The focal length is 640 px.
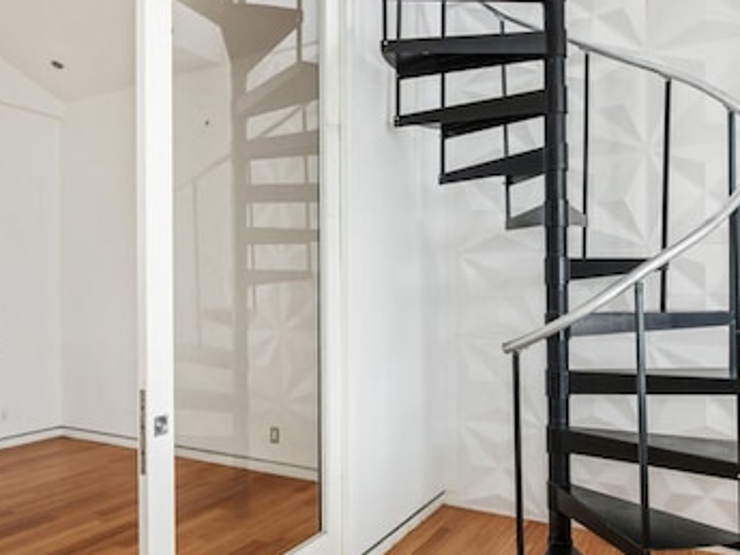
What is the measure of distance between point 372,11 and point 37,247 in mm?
3786

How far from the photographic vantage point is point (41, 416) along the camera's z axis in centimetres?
530

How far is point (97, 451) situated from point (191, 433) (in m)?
3.49

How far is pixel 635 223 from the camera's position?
353 cm

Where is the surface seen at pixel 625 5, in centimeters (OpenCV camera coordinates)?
(127, -138, 358)

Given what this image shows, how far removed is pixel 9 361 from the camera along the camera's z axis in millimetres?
5048

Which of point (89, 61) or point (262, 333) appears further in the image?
point (89, 61)

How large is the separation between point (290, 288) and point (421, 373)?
1.21m

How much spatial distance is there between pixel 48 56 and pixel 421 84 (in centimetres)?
319

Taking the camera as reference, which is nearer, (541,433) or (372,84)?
(372,84)

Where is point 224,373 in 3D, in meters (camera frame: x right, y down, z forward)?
(-0.53, 0.35, 2.24)

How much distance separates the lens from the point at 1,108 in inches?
198

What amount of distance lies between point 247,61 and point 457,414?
7.84 ft

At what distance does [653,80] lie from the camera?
3.51m

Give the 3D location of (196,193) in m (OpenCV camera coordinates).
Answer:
(-0.59, -0.28, 2.13)

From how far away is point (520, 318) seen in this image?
3.73 metres

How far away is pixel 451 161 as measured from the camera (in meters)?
3.96

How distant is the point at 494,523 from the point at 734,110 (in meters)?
2.29

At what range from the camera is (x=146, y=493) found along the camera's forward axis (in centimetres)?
179

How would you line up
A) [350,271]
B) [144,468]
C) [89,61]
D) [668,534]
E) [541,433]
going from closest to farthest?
[144,468] < [668,534] < [350,271] < [541,433] < [89,61]

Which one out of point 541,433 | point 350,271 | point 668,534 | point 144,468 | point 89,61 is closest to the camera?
point 144,468

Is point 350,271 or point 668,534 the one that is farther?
point 350,271

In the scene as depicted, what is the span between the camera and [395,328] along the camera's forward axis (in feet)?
10.8
